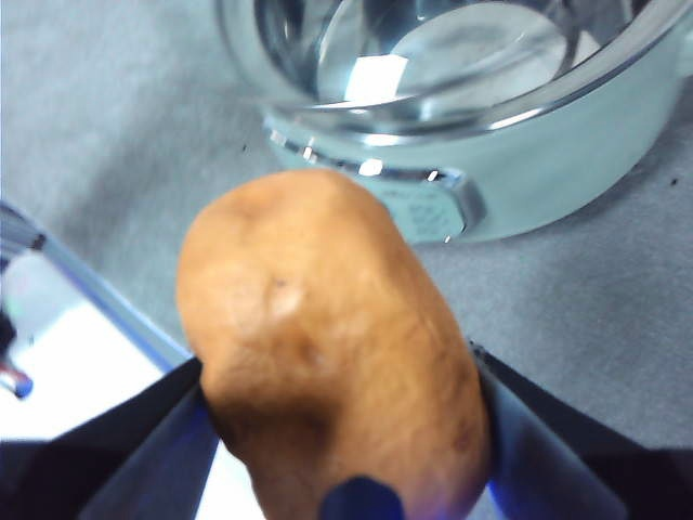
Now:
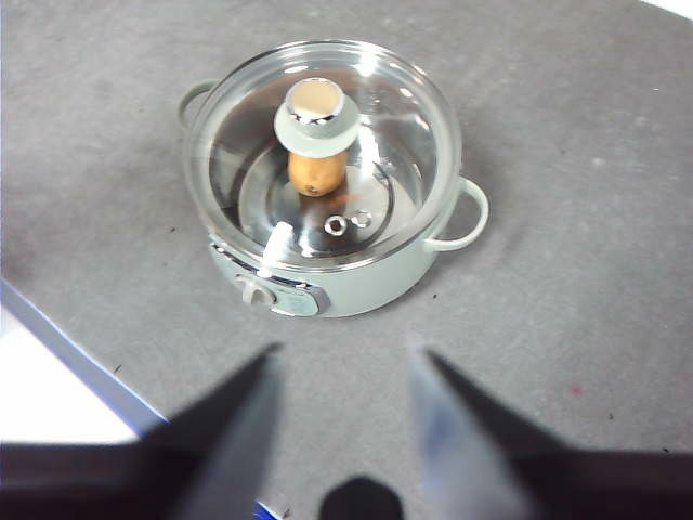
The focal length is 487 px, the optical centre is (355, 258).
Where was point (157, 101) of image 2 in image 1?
out of view
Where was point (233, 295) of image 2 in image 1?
hidden
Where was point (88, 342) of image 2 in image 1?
[155, 310]
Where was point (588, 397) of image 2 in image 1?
out of view
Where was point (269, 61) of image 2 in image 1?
out of view
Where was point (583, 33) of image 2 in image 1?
out of view
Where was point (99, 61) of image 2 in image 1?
out of view
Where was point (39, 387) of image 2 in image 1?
[106, 372]
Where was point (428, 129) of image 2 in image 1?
out of view
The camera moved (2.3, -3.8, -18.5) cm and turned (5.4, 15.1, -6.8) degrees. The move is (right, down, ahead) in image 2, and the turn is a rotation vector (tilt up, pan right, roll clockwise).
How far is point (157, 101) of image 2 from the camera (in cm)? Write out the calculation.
In image 1: out of view, so can't triangulate
Estimated depth ≈ 62.4 cm
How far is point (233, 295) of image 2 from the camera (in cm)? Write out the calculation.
In image 1: hidden, so can't triangulate
Estimated depth ≈ 51.7 cm
